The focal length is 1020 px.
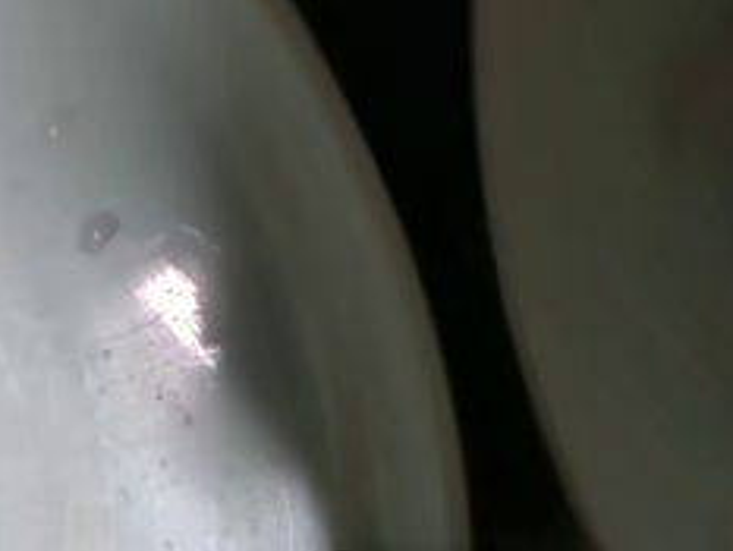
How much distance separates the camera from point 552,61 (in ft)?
0.27

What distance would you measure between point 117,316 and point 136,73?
2.4 cm

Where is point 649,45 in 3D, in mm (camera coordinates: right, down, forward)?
(22, -18, 79)

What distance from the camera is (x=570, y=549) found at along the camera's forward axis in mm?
96

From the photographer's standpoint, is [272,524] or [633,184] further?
[272,524]

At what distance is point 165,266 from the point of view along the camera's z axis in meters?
0.10

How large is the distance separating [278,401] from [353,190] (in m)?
0.02

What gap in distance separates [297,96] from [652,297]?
0.03 metres

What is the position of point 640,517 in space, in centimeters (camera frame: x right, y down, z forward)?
(2.5, 2.2, 9.2)

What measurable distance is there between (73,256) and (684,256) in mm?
55

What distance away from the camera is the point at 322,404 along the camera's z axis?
0.10 meters

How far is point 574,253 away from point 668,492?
24 millimetres

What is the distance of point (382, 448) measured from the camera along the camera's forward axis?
0.10 m

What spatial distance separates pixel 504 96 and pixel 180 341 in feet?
0.13

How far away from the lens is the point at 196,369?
0.323 ft

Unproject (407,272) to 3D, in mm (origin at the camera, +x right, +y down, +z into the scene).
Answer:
(4, 0, 90)

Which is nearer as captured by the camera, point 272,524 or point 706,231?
point 706,231

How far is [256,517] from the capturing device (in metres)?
0.10

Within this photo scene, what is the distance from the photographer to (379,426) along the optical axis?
0.10 m

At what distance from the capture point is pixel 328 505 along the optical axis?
0.10 meters
